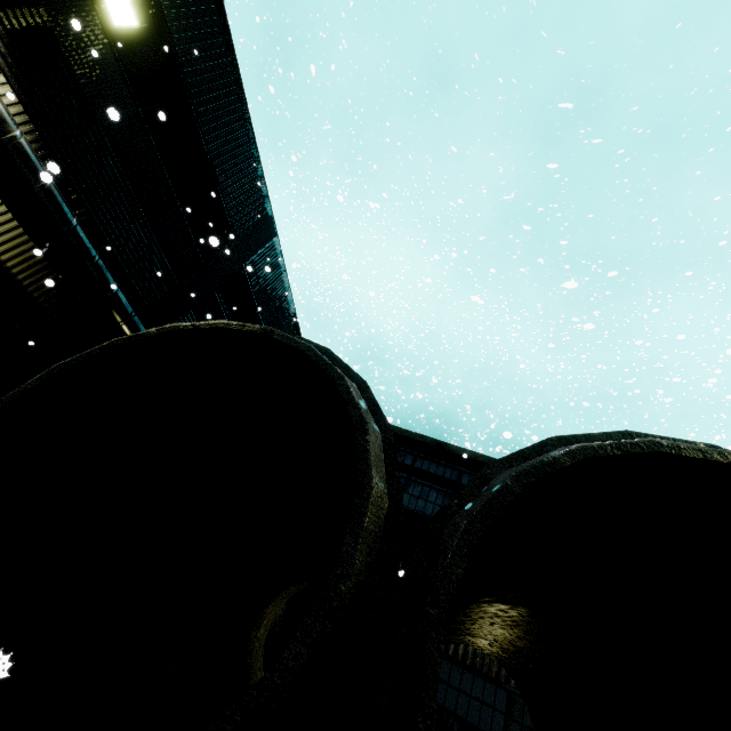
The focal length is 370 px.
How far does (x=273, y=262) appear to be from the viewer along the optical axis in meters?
17.2

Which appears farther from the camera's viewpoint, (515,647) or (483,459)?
(483,459)

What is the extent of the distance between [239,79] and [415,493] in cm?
1443

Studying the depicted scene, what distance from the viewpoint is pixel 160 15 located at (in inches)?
386

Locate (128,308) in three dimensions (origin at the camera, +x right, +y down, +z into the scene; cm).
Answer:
(-621, -148, 957)

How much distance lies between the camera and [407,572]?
125cm

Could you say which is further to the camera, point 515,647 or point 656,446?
point 515,647

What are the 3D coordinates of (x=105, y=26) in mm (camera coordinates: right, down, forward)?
(-6210, -8093, 8734)

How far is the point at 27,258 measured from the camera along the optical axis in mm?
8508

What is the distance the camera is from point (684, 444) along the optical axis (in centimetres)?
141

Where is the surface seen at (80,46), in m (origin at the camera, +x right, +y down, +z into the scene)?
(-6.54, -7.32, 8.38)

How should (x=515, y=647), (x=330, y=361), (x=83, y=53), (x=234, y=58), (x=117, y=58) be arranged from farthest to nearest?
1. (x=234, y=58)
2. (x=117, y=58)
3. (x=83, y=53)
4. (x=515, y=647)
5. (x=330, y=361)

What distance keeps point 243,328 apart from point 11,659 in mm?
1799

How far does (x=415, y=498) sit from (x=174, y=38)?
46.3 ft

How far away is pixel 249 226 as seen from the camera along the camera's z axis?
15062mm

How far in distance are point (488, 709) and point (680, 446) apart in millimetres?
7424

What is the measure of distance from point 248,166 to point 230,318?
5.96 meters

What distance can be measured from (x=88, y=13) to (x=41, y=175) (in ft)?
22.8

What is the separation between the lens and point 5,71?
24.2ft

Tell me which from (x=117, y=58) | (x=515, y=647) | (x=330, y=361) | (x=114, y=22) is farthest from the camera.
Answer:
(x=117, y=58)

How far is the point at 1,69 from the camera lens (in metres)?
7.32

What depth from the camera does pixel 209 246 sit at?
13547mm
